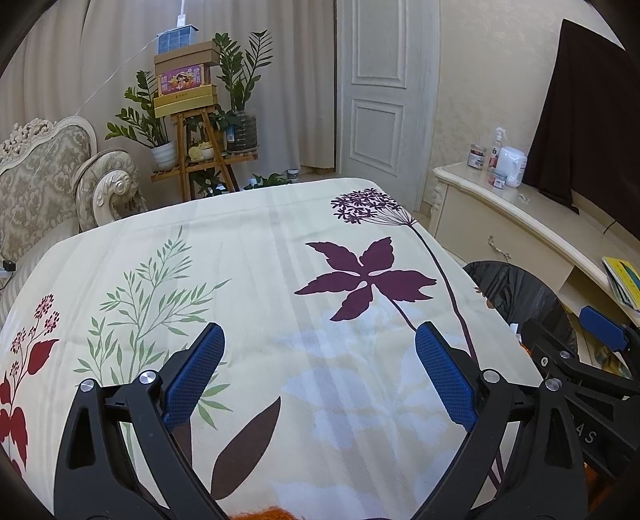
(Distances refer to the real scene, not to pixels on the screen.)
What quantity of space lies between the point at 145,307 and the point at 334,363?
20.0cm

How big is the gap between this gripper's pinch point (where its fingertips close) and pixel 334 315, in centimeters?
8.1

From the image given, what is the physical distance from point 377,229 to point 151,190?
131.2 centimetres

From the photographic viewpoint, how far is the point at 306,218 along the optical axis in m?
0.333

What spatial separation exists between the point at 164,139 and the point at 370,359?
4.402 ft

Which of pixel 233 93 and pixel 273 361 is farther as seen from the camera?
pixel 233 93

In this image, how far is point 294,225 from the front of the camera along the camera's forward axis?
0.321 meters

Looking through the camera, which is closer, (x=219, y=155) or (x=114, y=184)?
(x=114, y=184)

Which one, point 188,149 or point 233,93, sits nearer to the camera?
point 233,93

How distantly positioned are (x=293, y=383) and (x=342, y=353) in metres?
0.045

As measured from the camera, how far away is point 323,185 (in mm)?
420

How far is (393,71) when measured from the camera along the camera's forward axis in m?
1.255

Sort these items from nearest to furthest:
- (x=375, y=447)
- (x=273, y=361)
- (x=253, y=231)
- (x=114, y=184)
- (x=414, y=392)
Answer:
(x=375, y=447) < (x=414, y=392) < (x=273, y=361) < (x=253, y=231) < (x=114, y=184)

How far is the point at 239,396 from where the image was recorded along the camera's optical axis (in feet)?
0.495

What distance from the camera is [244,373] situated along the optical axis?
0.545ft

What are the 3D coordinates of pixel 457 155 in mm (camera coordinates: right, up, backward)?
(823, 623, -1236)

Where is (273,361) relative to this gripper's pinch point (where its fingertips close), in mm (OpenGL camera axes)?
(-36, -44, -45)

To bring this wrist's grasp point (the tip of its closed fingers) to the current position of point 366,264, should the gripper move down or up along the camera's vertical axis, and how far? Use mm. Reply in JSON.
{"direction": "up", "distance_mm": 29}

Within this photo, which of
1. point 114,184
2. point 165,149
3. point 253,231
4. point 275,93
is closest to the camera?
point 253,231

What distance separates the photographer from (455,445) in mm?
113

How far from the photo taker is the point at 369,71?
1.400 meters

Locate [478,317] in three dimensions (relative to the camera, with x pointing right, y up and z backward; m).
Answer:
(0.149, -0.056, -0.195)

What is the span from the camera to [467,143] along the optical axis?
45.03 inches

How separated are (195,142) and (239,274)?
1125mm

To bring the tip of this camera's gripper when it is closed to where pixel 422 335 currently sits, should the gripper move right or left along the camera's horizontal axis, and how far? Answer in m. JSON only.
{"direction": "right", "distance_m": 0.049}

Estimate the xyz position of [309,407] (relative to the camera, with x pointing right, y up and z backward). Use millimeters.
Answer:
(-8, -102, -147)

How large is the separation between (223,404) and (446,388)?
147mm
